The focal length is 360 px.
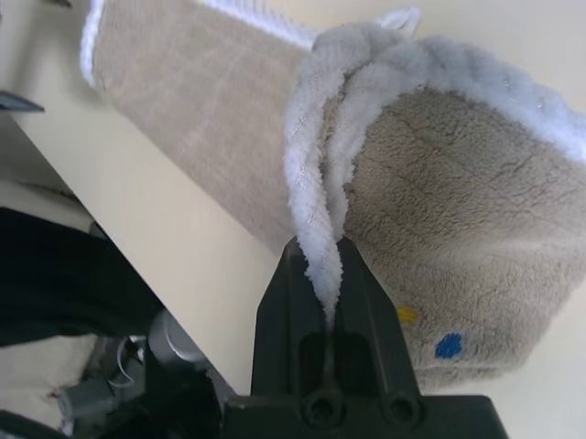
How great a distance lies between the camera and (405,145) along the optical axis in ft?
0.553

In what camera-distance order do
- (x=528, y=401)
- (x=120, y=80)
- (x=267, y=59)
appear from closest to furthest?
(x=528, y=401) < (x=267, y=59) < (x=120, y=80)

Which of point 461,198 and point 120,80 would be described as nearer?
point 461,198

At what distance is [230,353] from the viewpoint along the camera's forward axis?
0.768ft

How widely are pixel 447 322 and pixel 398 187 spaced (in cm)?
6.4

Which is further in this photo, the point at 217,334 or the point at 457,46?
the point at 217,334

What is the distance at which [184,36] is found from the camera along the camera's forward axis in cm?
25.6

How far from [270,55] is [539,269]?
17.7 centimetres

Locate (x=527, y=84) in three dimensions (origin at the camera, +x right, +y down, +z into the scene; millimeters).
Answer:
(98, -55, 145)

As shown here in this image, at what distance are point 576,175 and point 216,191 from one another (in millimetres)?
190

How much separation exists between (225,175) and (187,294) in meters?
0.093

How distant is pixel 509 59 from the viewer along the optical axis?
15.2cm

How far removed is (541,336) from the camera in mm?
139

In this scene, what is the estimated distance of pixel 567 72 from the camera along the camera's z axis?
142 mm

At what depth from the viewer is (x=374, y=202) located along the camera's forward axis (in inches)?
6.91

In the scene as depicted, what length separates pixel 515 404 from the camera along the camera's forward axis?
0.143 meters

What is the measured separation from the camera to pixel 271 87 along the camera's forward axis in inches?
8.43

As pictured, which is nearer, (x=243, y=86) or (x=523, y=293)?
(x=523, y=293)

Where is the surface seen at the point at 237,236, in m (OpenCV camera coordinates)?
(-0.033, 0.011, 0.233)

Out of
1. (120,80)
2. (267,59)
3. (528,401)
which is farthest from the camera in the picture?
(120,80)

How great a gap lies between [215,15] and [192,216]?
138 millimetres

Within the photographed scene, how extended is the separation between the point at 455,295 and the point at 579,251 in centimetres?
4.8

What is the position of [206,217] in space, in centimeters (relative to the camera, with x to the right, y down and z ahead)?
(-5.7, -0.1, 25.1)
